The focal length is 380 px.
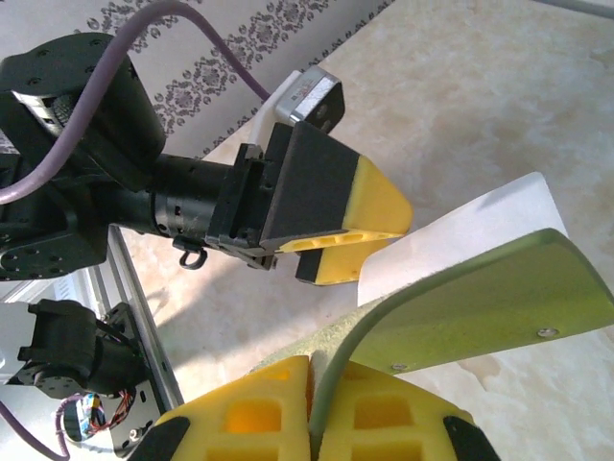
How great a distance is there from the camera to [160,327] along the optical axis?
503 mm

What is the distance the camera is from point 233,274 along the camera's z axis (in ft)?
1.643

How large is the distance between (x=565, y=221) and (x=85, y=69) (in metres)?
0.417

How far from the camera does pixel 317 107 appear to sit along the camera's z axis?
235 mm

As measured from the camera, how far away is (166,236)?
246 millimetres

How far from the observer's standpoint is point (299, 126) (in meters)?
0.172

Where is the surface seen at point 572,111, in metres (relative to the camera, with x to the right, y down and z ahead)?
(0.304, -0.141, 0.428)

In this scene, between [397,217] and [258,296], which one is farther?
[258,296]

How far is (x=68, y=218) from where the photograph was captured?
0.729ft

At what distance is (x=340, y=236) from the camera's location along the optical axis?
0.166 m

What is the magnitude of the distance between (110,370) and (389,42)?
621 millimetres

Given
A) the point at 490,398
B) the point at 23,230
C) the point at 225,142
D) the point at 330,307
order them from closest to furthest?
1. the point at 23,230
2. the point at 490,398
3. the point at 330,307
4. the point at 225,142

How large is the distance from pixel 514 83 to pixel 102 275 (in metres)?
0.661

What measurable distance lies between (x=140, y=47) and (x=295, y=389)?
2.061 feet

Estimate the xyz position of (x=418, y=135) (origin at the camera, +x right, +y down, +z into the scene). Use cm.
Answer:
(14.7, -13.0, 49.7)

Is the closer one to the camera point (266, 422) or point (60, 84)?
point (266, 422)

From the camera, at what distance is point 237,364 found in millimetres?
434

